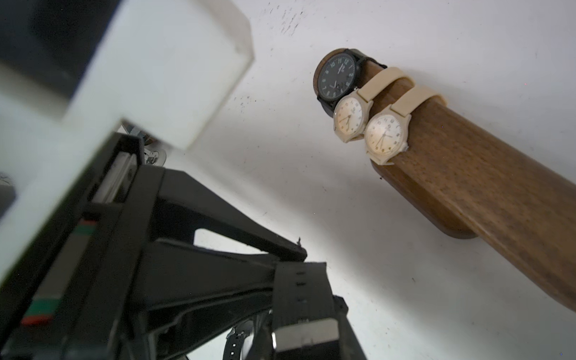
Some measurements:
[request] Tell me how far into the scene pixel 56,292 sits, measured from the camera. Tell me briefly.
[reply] The camera depth at pixel 56,292 is 0.067 meters.
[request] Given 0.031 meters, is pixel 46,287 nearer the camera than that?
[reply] no
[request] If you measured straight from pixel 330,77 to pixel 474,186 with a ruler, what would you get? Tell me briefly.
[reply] Pixel 330,77 and pixel 474,186 sit about 0.142 meters from each other.
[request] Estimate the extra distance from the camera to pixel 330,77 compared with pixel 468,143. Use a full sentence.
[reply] In this image, pixel 330,77 is behind pixel 468,143 by roughly 0.067 meters.
